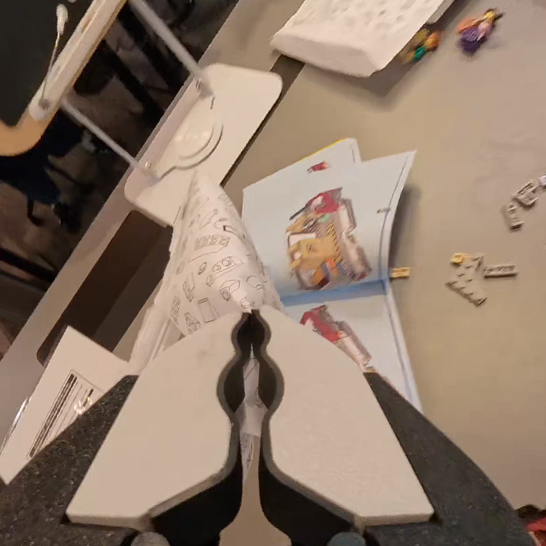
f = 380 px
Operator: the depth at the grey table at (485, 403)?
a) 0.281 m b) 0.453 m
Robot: a
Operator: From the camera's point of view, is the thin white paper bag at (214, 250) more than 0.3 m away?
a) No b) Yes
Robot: a
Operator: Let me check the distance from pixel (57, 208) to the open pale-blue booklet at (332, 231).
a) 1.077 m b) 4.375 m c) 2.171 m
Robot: c
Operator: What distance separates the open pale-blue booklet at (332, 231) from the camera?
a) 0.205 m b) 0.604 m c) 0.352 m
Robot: c
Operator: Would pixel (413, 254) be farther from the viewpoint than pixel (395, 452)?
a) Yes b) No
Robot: a
